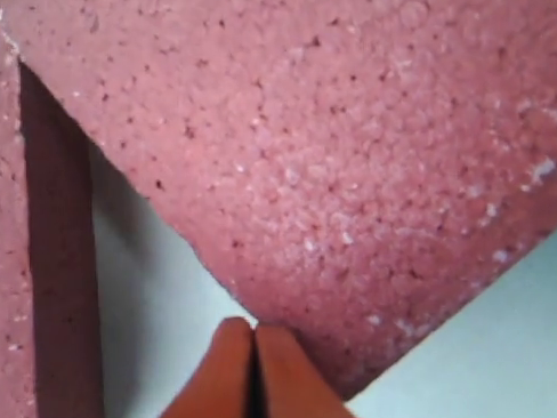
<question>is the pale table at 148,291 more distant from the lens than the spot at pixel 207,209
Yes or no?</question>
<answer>yes</answer>
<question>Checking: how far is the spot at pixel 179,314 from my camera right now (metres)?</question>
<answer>0.20 metres</answer>
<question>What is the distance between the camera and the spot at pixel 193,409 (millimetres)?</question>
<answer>79 millimetres</answer>
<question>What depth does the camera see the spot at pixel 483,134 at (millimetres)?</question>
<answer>104 millimetres</answer>
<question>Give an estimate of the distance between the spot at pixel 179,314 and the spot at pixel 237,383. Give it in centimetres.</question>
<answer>11 centimetres</answer>
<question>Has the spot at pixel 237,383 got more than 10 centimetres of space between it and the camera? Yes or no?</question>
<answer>no</answer>
